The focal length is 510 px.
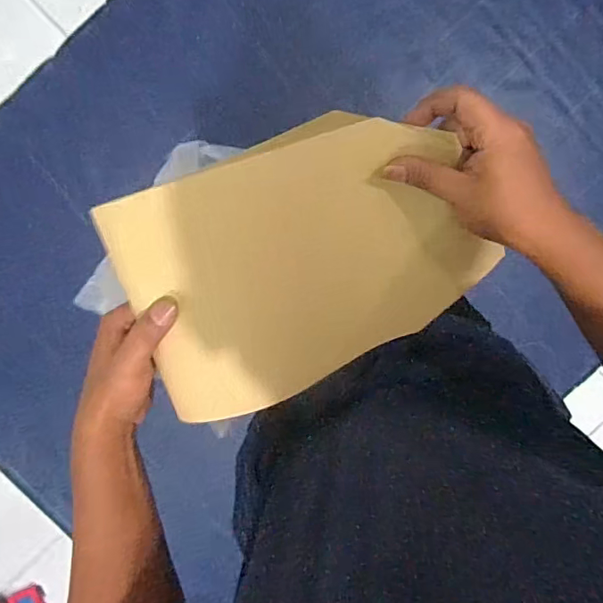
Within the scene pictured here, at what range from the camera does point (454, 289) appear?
1.399ft

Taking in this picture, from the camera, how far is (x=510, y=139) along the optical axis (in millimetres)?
343

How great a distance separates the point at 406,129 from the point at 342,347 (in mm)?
177

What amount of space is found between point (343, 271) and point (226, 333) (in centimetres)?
10.7

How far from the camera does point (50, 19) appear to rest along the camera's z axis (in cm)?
131.3

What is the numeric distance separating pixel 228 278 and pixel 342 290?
9.7 centimetres

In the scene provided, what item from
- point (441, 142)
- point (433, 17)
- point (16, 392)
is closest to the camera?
point (441, 142)

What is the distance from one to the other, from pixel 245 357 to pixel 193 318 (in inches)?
2.00

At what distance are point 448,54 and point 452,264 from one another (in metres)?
1.03

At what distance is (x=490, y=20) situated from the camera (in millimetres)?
1213

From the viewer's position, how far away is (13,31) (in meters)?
1.30

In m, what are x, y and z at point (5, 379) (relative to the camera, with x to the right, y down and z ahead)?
(-0.815, 0.215, 1.407)

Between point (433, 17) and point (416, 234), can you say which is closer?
point (416, 234)

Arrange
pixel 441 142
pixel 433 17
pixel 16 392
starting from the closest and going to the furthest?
pixel 441 142
pixel 433 17
pixel 16 392

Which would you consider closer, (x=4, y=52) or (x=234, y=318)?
(x=234, y=318)

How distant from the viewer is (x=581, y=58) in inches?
47.94

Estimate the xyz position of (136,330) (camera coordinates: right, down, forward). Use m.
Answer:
(-0.121, 0.021, 0.372)

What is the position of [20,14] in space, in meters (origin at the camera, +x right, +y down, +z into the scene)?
(-0.712, -0.728, 1.294)

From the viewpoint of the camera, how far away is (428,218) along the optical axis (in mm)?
407

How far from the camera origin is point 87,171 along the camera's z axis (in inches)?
53.82

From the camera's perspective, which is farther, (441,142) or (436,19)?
(436,19)

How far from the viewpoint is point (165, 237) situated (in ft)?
1.19

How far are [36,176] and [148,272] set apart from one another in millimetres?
1170
